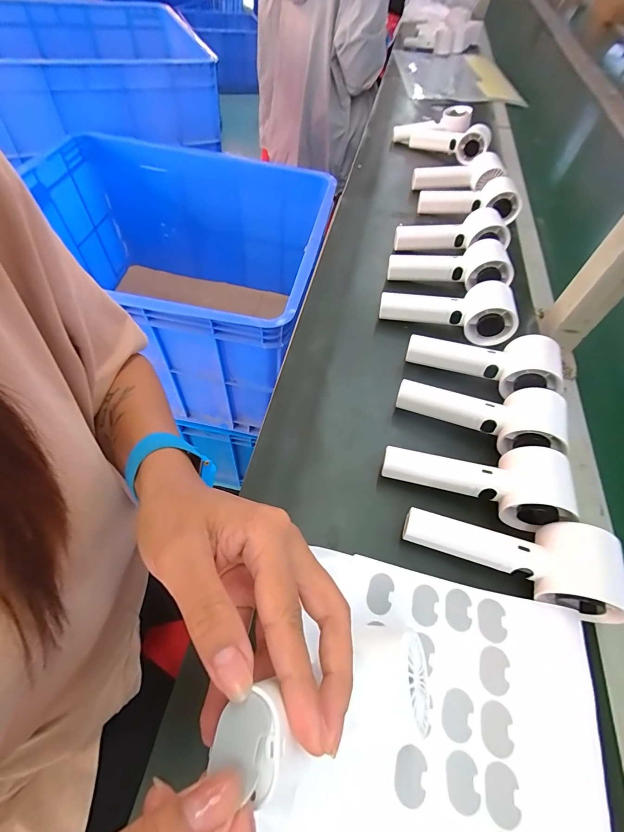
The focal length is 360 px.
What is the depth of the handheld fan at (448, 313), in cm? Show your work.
Edges: (379, 318), (515, 302)
Actual size ≈ 17.0 cm
Size in the image = sqrt((515 - 379)^2 + (318 - 302)^2) = 137 px
Distance from the camera = focal length * actual size / size in the image = 360 * 17.0 / 137 = 44.7 cm
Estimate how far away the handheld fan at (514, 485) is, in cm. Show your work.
Edges: (381, 474), (571, 474)
Actual size ≈ 17.1 cm
Size in the image = 571 - 381 = 190 px
Distance from the camera = focal length * actual size / size in the image = 360 * 17.1 / 190 = 32.4 cm
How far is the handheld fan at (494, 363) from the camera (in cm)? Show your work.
Edges: (405, 360), (561, 360)
Actual size ≈ 17.2 cm
Size in the image = 561 - 405 = 156 px
Distance from the camera = focal length * actual size / size in the image = 360 * 17.2 / 156 = 39.7 cm
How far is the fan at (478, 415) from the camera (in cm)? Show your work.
Edges: (396, 407), (567, 419)
Actual size ≈ 17.2 cm
Size in the image = sqrt((567 - 396)^2 + (419 - 407)^2) = 171 px
Distance from the camera = focal length * actual size / size in the image = 360 * 17.2 / 171 = 36.2 cm
